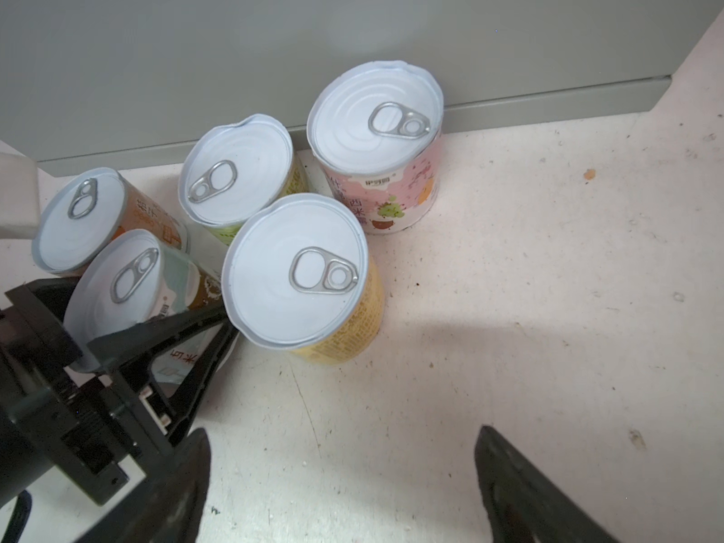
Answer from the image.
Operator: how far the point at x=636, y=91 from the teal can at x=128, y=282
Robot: They're about 31.0 centimetres apart.
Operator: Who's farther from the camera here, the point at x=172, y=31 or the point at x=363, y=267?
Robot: The farther one is the point at x=172, y=31.
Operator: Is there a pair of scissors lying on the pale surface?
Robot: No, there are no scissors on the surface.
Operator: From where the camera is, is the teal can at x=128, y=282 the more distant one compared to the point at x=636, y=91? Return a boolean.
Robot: false
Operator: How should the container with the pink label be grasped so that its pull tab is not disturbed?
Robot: Gently, by its sides.
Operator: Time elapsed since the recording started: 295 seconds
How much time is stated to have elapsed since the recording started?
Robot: 295 seconds
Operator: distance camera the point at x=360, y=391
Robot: It's about 17.8 centimetres away.
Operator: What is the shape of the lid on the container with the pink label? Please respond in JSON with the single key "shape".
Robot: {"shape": "circle"}
